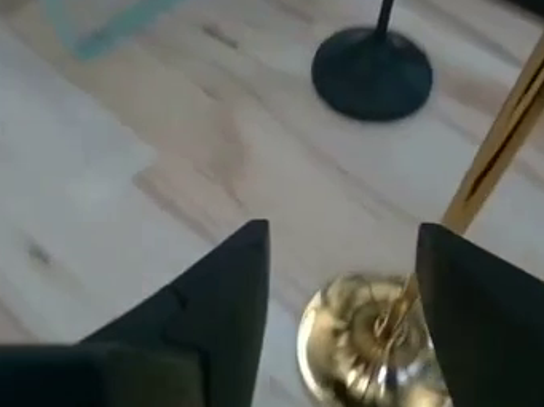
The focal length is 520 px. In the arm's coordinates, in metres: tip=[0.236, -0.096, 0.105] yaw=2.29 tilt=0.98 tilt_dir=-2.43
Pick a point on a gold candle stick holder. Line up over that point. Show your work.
Gold candle stick holder: pixel (367, 359)
Going straight down, the gripper lands at: (319, 374)
Offset right in the image ≈ 0.019 m
Offset up in the image ≈ 0.005 m
Image right, in the arm's axes = (cos(yaw), sin(yaw)) = (cos(2.29), sin(2.29)) = (-0.659, 0.752)
Image up, in the arm's axes = (-sin(yaw), cos(yaw)) = (-0.752, -0.659)
Move = offset right * image right + offset up * image up = 0.019 * (-0.659, 0.752) + 0.005 * (-0.752, -0.659) = (-0.016, 0.011) m
New position = tip + move = (0.236, -0.096) + (-0.016, 0.011) = (0.220, -0.085) m
Distance to move = sqrt((-0.016)^2 + 0.011^2) = 0.019 m
Lined up already (within 0.02 m)? 0.019 < 0.02, so yes
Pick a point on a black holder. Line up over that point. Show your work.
Black holder: pixel (370, 66)
Going straight down, the gripper lands at: (319, 374)
Offset right in the image ≈ 0.031 m
Offset up in the image ≈ 0.157 m
Image right, in the arm's axes = (cos(yaw), sin(yaw)) = (cos(2.29), sin(2.29)) = (-0.659, 0.752)
Image up, in the arm's axes = (-sin(yaw), cos(yaw)) = (-0.752, -0.659)
Move = offset right * image right + offset up * image up = 0.031 * (-0.659, 0.752) + 0.157 * (-0.752, -0.659) = (-0.138, -0.080) m
New position = tip + move = (0.236, -0.096) + (-0.138, -0.080) = (0.098, -0.176) m
Distance to move = sqrt((-0.138)^2 + (-0.080)^2) = 0.160 m
Lined up already (within 0.02 m)? 0.160 >= 0.02, so no
